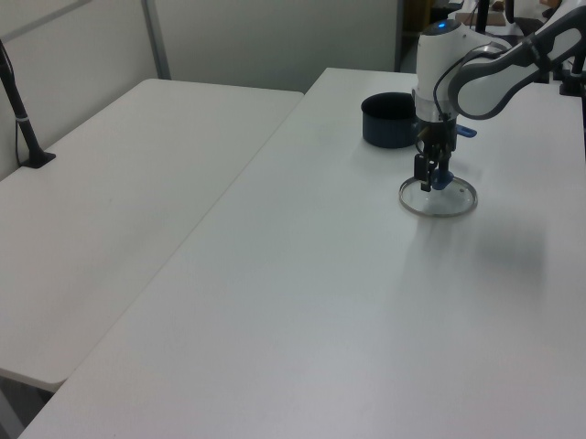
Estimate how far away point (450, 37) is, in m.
0.992
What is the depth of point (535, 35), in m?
0.880
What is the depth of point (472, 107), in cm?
95.2
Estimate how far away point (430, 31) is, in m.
1.009
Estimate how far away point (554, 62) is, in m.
0.882
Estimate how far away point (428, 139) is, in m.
1.135
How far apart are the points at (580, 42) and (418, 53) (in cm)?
27.8
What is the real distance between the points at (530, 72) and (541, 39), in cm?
5.3
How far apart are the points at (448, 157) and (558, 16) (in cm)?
42.1
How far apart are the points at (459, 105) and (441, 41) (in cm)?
12.6
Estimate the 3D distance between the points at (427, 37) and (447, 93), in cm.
11.4
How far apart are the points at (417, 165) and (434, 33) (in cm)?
26.8
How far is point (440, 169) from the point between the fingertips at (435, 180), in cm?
3.9
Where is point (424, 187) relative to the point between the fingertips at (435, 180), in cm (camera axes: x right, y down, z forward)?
-3.4, 1.7, -4.0
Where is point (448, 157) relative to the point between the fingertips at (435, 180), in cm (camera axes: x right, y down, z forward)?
2.8, -5.1, -0.1
